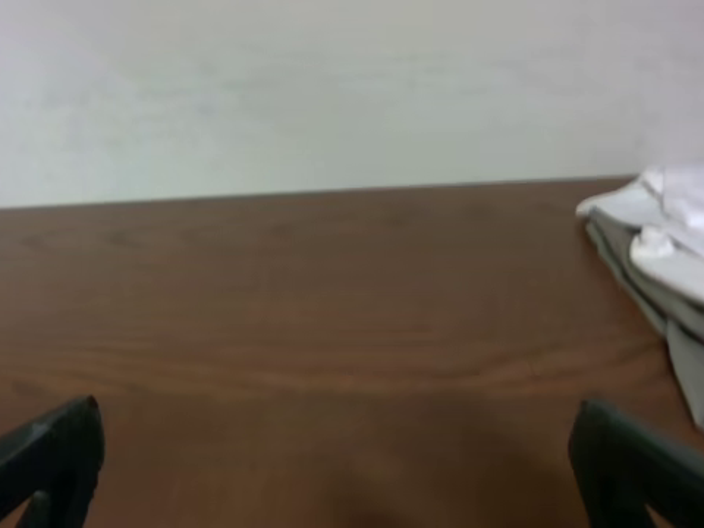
Please report the distance between the lens and the point at (596,301).
=> 381 mm.
Is the point at (537,313) or is the point at (423,35) the farther one from the camera?
=> The point at (423,35).
Does the point at (288,209) sit beyond the 400 mm mark from the camera?
=> Yes.
What distance is there between the point at (288,209) and the point at (537,313)?
=> 315 mm.
Which of the two, the point at (637,433) or the point at (90,144), is further from the camera?
=> The point at (90,144).
What depth would a depth sensor at the camera report for the point at (544,35)?
=> 501 mm.
